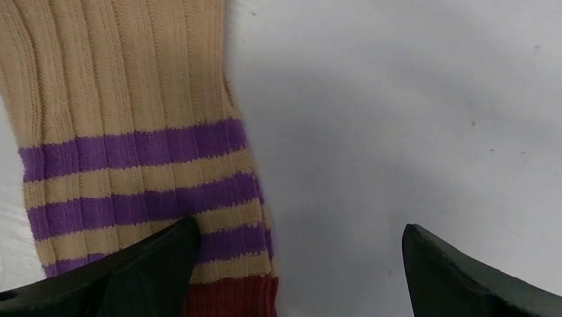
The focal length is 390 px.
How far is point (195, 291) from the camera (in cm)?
15.4
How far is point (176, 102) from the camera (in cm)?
13.6
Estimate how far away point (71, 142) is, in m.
0.132
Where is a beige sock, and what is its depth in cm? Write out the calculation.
Location: (119, 94)
Edges: (22, 180), (246, 143)
Size in pixels = sqrt((246 - 22)^2 + (180 - 143)^2) = 227 px
Real size ≈ 7.8 cm
Distance = focal length * real size / size in pixels = 390 * 7.8 / 227 = 13.4 cm
